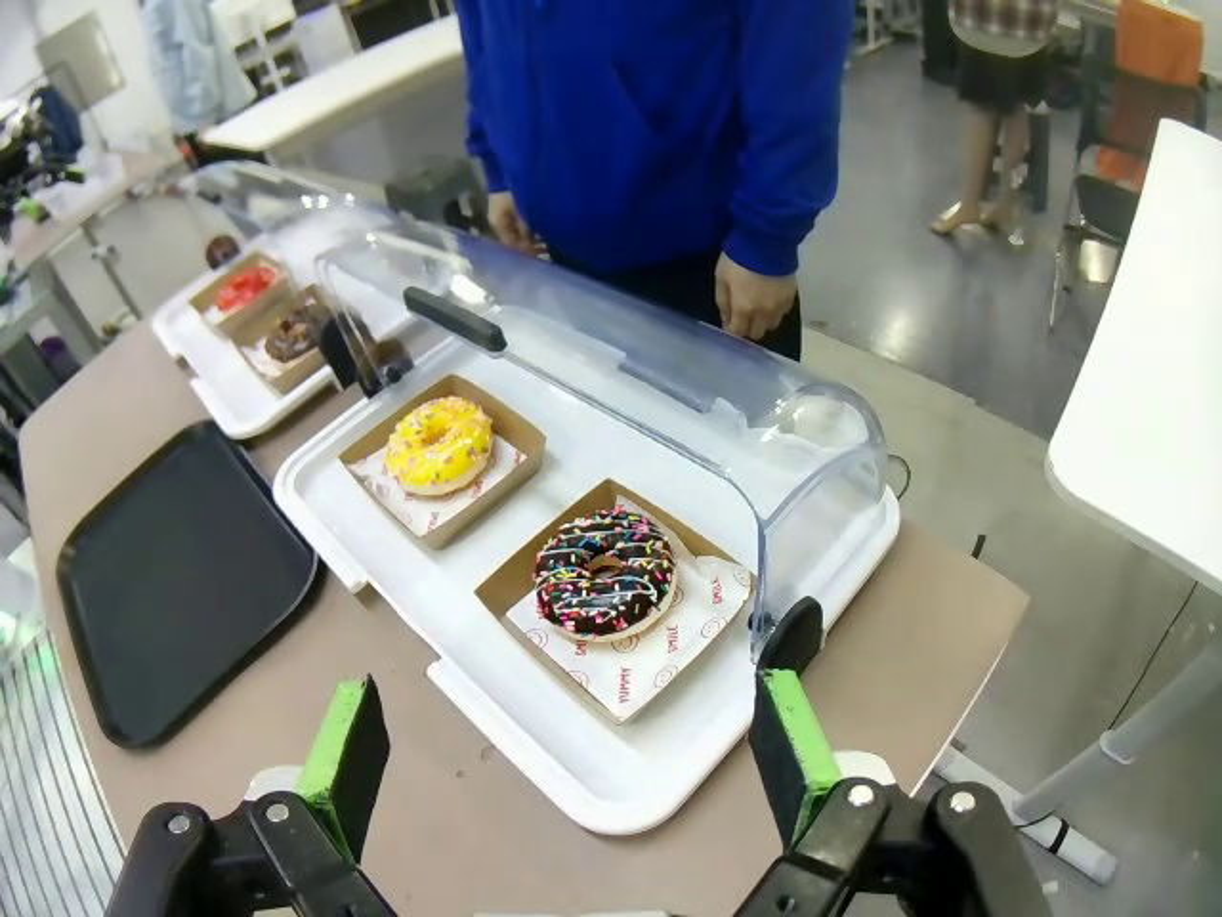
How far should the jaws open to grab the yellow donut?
9.1 cm
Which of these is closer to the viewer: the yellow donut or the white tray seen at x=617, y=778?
The white tray
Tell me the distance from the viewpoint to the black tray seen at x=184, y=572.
55.5 cm
